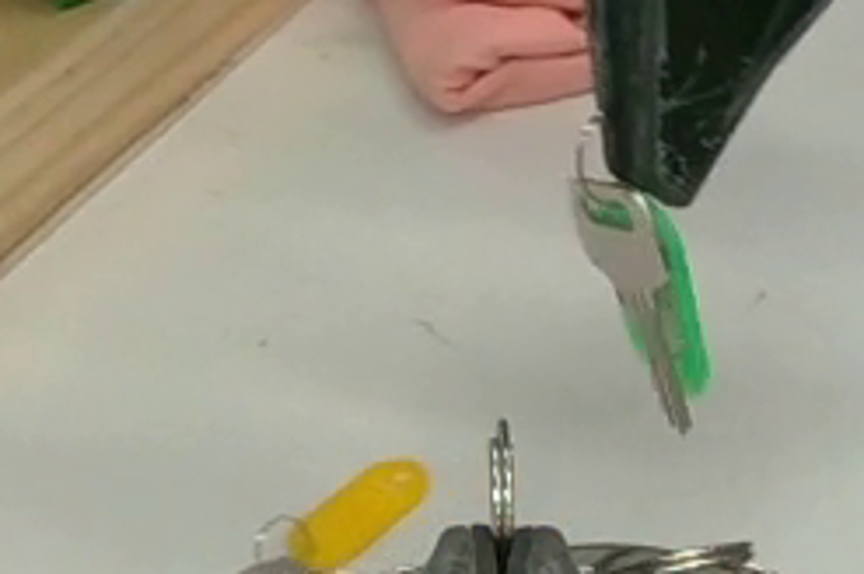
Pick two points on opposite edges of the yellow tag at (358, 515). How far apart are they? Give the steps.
Actual size: about 4.7 cm
Opposite edges: (297, 561), (423, 467)
Size in pixels = sqrt((423 - 297)^2 + (561 - 467)^2) = 157 px
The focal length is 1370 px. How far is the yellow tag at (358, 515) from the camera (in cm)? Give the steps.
Distance = focal length * actual size / size in pixels = 1370 * 4.7 / 157 = 41.0 cm
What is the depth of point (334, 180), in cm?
54.7
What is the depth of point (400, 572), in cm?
34.3
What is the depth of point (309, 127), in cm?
58.4
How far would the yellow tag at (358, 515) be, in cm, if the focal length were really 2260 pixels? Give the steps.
Distance = focal length * actual size / size in pixels = 2260 * 4.7 / 157 = 67.7 cm
